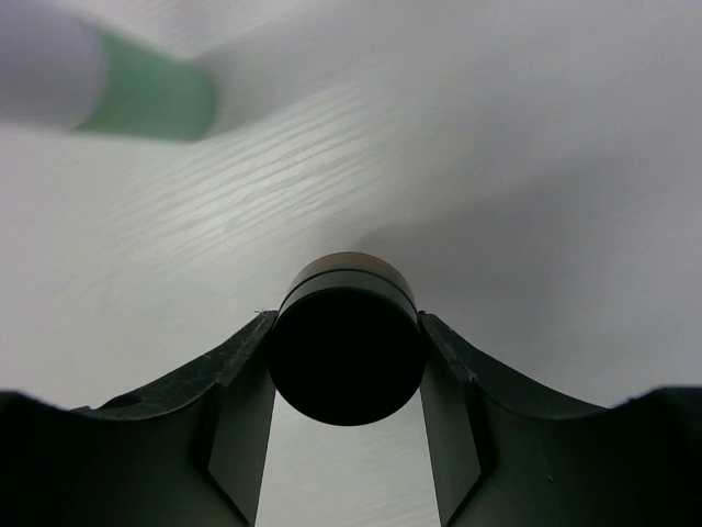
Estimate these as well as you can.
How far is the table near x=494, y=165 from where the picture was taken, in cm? 16.5
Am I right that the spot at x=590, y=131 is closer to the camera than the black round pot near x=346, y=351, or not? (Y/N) N
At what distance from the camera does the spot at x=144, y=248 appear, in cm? 18.5
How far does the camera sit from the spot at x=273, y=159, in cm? 17.2
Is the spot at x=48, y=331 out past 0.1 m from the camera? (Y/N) Y
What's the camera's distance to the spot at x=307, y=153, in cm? 17.0
